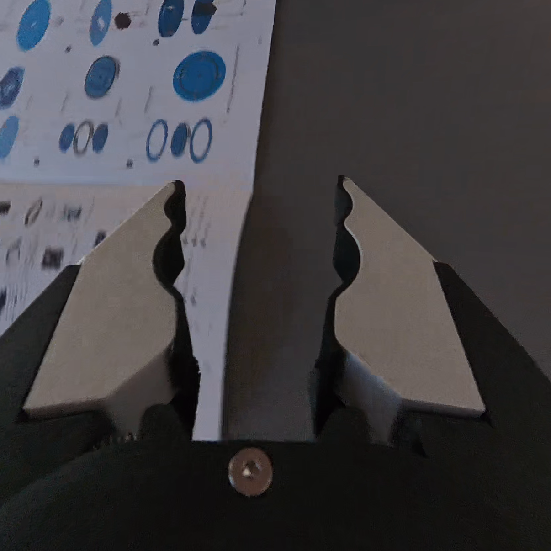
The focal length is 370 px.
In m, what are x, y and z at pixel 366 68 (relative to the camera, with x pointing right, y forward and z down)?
(0.057, 0.212, -0.129)

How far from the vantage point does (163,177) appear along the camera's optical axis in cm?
23.6

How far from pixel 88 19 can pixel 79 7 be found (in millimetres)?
18

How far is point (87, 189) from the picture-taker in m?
0.245

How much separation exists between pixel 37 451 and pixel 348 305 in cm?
6.1

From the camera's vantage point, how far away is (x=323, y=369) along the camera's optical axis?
20.8cm

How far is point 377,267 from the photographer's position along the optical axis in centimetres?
9.2

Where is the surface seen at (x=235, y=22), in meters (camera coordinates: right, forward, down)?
(-0.028, 0.233, -0.179)

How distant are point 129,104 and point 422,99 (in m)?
0.198

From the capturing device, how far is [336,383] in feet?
0.259

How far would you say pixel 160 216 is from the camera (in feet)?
0.350

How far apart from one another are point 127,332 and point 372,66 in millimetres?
215

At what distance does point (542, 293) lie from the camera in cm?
18.8

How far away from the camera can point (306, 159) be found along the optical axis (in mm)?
217

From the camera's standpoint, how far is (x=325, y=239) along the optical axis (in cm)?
21.1

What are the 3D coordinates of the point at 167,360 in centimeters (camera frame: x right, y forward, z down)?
(-2.1, 7.3, 1.5)
